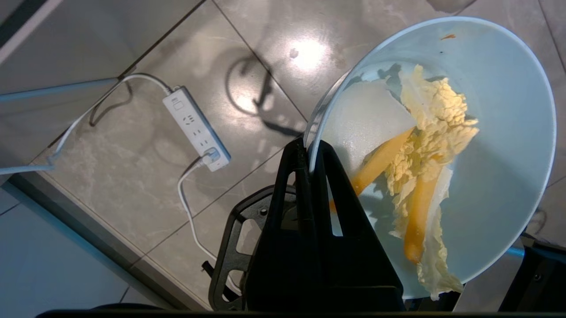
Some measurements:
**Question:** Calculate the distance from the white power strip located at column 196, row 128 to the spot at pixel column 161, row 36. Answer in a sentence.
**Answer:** The distance of the white power strip located at column 196, row 128 from the spot at pixel column 161, row 36 is about 21.4 cm.

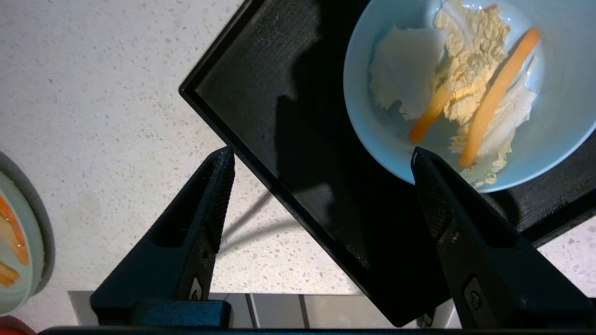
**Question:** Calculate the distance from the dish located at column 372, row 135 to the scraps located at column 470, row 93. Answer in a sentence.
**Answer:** The distance of the dish located at column 372, row 135 from the scraps located at column 470, row 93 is about 6.2 cm.

